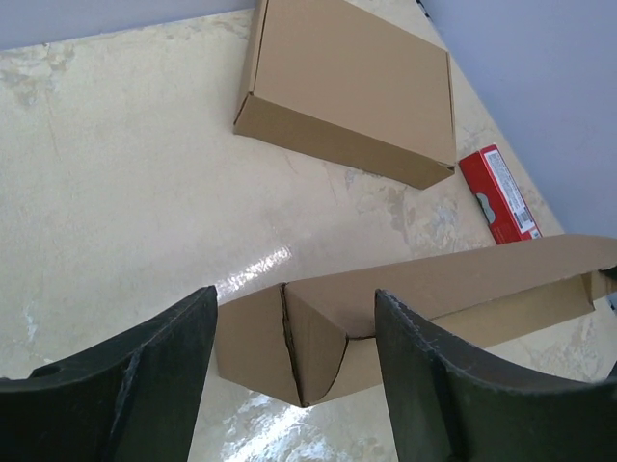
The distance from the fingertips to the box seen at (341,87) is 32 cm.
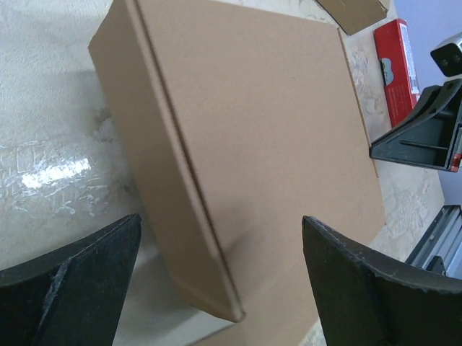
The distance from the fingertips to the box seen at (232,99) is 7 cm.
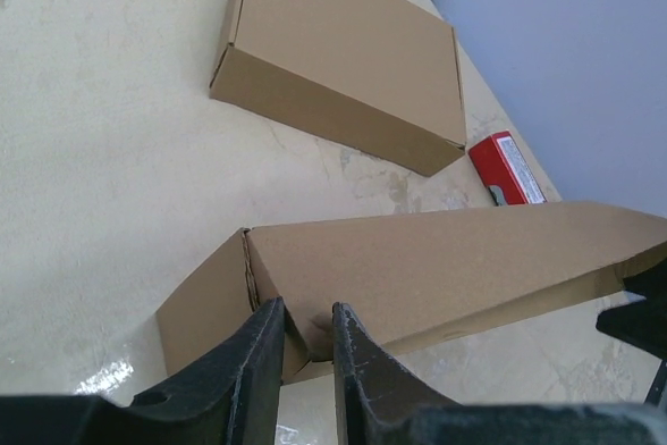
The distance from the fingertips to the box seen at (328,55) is 33 cm.
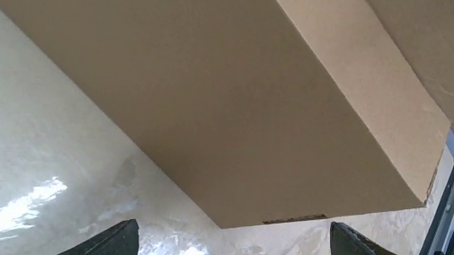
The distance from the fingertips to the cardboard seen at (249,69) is 7 cm.
